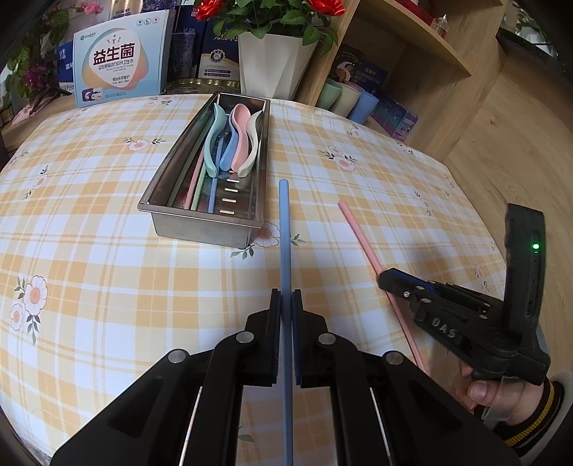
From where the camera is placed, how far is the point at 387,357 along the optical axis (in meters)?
0.064

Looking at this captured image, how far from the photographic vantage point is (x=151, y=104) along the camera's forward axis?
1.006 ft

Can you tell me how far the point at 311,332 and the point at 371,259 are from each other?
0.515ft

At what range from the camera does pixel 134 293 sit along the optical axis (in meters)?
0.135

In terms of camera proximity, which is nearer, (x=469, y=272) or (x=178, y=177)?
(x=178, y=177)

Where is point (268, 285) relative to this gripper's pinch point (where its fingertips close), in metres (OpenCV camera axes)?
(-0.013, 0.003, 0.044)

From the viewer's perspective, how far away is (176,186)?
0.201 m

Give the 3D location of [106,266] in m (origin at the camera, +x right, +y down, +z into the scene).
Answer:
(-0.147, 0.023, 0.137)

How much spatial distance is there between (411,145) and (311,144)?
1.638 feet

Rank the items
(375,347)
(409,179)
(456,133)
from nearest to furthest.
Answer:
(375,347)
(409,179)
(456,133)

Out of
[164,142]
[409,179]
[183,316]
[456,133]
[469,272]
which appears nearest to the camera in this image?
[183,316]

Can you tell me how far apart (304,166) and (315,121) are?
18.2 centimetres

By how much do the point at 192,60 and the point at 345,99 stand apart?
45.2 cm

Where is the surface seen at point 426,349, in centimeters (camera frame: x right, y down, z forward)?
(14.7, 11.6, 17.4)

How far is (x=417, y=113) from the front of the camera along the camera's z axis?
1.839 ft

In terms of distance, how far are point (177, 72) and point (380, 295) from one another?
70.8 centimetres

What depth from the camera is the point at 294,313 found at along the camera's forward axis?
102mm

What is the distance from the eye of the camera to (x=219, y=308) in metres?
0.151

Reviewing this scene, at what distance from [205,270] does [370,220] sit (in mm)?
203

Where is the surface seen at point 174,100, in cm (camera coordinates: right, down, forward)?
(-21.9, -27.3, 33.4)

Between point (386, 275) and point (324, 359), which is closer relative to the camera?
point (324, 359)

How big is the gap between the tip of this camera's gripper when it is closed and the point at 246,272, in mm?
55

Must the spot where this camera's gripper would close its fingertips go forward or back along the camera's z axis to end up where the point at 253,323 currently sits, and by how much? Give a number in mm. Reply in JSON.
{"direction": "back", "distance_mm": 40}

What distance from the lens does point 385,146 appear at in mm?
467

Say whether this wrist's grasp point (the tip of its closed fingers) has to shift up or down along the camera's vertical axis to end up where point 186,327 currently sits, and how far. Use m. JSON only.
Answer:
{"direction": "down", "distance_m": 0.028}

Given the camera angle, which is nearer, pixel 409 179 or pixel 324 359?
pixel 324 359

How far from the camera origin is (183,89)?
17.15 inches
